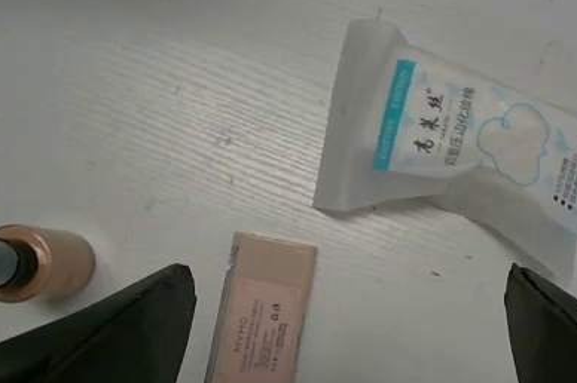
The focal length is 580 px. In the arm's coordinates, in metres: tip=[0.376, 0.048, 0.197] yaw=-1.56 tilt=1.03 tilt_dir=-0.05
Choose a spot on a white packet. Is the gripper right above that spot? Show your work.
White packet: pixel (421, 125)
Spot straight below the gripper: (330, 287)
Offset right in the image ≈ 0.045 m
Offset up in the image ≈ 0.084 m
Image right, in the arm's axes = (cos(yaw), sin(yaw)) = (cos(-1.56), sin(-1.56)) = (0.011, -1.000)
Image up, in the arm's axes = (-sin(yaw), cos(yaw)) = (1.000, 0.011)
Move = offset right × image right + offset up × image up = 0.045 × (0.011, -1.000) + 0.084 × (1.000, 0.011) = (0.084, -0.044) m
Target = tip + move = (0.376, 0.048) + (0.084, -0.044) = (0.460, 0.004) m
Length of the move = √(0.084² + (-0.044)²) = 0.095 m
Lined up (within 0.02 m)? 0.095 ≥ 0.02, so no
